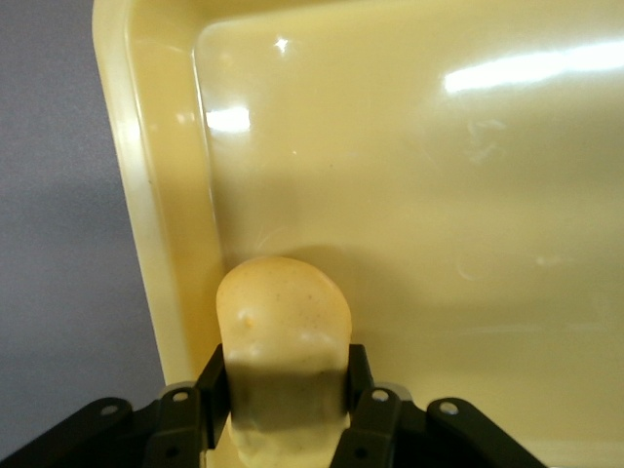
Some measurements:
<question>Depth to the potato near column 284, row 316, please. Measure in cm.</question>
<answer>13.3 cm.</answer>
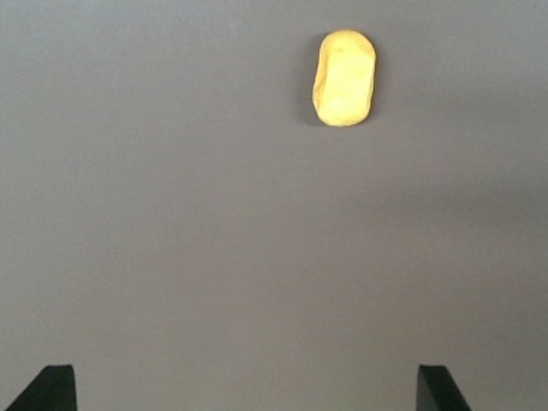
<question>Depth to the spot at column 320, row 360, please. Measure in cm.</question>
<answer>68.4 cm.</answer>
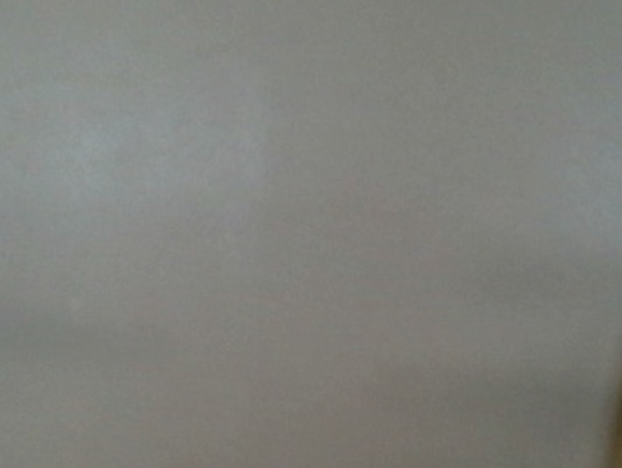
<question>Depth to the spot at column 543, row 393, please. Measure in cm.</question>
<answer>49.0 cm.</answer>
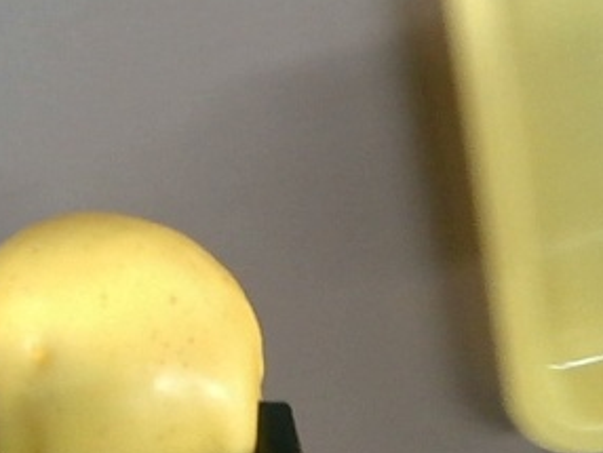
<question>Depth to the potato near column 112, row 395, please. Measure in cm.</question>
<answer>12.8 cm.</answer>
